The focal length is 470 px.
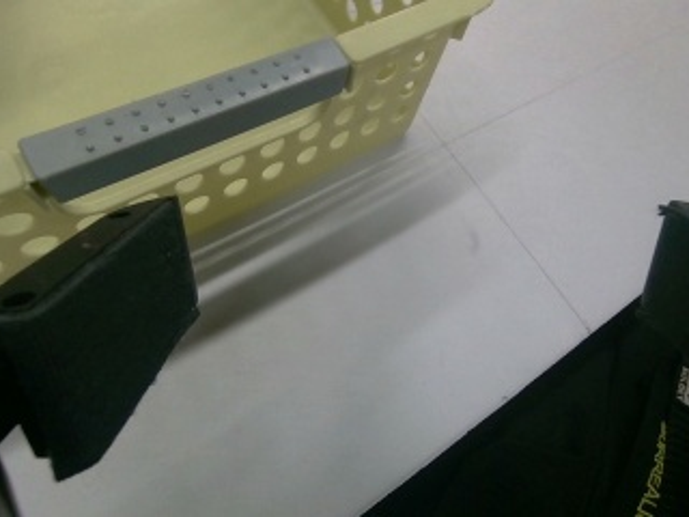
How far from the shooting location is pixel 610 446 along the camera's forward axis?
19.1cm

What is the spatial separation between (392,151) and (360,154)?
15 millimetres

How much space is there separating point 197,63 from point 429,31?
130mm

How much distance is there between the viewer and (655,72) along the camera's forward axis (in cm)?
25.3

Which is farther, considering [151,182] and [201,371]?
[201,371]

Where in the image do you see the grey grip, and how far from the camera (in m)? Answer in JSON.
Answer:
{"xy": [184, 115], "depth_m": 0.115}

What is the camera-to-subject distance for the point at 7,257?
144 millimetres

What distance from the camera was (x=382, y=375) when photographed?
0.18 meters

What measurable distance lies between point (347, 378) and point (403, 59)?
0.12 meters

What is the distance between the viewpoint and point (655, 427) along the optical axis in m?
0.20

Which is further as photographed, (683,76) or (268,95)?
(683,76)

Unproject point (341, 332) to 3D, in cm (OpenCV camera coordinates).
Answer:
(-0.1, 2.8, 18.0)

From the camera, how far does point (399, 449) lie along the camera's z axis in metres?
0.17

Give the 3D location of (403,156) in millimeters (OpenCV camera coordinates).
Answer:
(27, -47, 213)

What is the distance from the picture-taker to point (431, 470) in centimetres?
16.9

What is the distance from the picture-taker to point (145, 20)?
228 millimetres

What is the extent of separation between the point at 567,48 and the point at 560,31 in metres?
0.01

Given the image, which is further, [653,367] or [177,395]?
[653,367]
